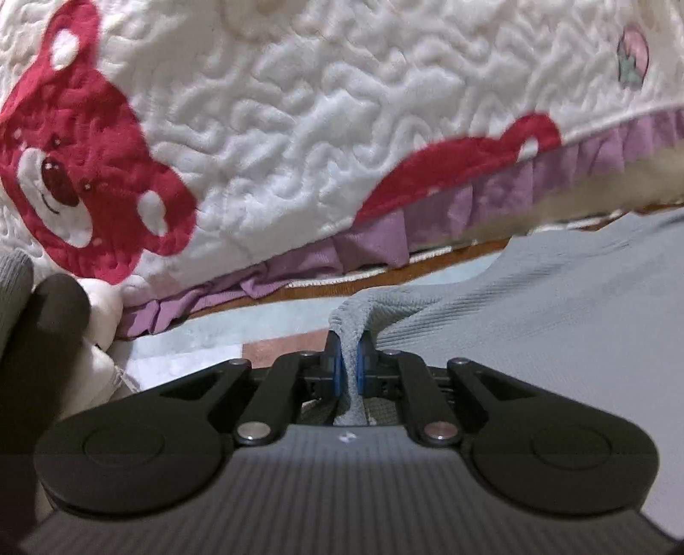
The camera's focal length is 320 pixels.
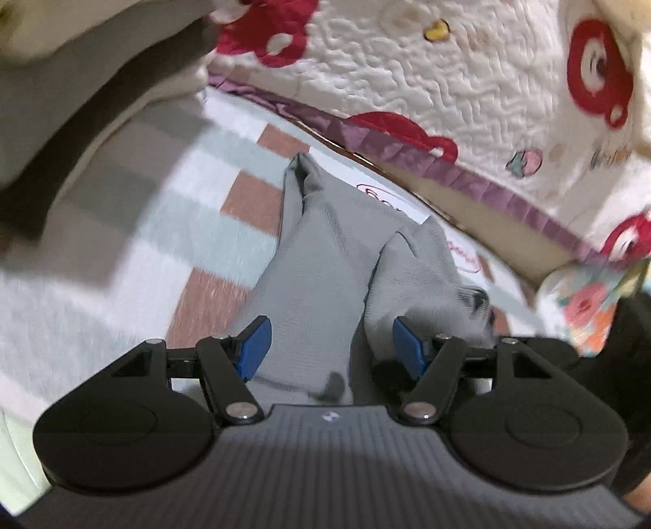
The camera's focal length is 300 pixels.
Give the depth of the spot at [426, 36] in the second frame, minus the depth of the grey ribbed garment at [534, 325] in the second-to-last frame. 14.0 cm
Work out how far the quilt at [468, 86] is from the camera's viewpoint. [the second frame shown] ~37.5 cm
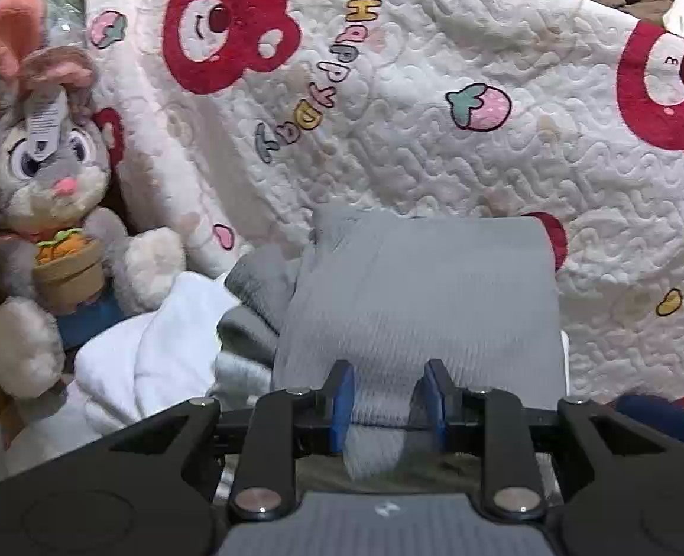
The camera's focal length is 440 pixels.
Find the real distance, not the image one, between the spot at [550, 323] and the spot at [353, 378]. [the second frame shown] ~66.3 cm
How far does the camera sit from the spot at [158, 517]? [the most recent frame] ~5.6 cm
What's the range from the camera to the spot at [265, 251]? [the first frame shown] ~25.2 cm
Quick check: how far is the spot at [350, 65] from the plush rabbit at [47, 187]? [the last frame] ~38.9 cm
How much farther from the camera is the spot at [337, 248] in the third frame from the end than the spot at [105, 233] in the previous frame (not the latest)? 9.2 cm
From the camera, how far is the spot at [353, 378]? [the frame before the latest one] ~21.1 cm
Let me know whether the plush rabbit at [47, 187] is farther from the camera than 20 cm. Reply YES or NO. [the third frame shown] YES
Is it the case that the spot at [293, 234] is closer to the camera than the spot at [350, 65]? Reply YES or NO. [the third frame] NO
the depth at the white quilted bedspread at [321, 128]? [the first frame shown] ~20.2 cm
